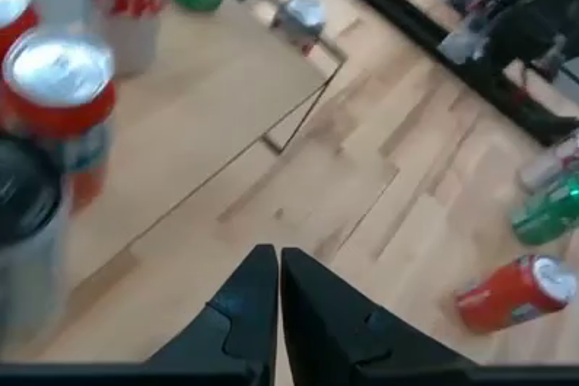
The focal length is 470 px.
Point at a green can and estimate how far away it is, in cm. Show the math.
Location: (576, 200)
Edge pixels: (552, 183), (574, 228)
Span in the image = sqrt((574 - 552)^2 + (228 - 183)^2) = 50 px
Actual span ≈ 6.3 cm
Depth = focal length * actual span / span in the image = 470 * 6.3 / 50 = 59.2 cm
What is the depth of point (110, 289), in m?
0.470
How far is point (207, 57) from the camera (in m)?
0.464
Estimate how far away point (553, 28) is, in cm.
70.2
